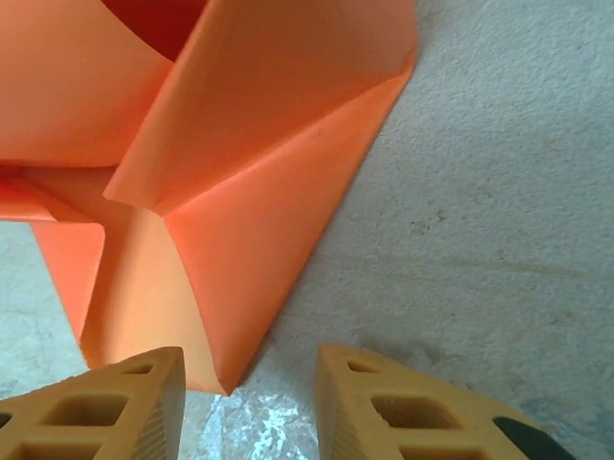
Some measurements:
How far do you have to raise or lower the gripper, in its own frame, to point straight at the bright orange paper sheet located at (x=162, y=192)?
up 28 millimetres
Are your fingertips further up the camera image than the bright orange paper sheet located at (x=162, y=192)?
no
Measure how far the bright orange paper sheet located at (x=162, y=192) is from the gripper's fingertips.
44 millimetres
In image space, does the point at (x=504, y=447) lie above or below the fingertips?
below
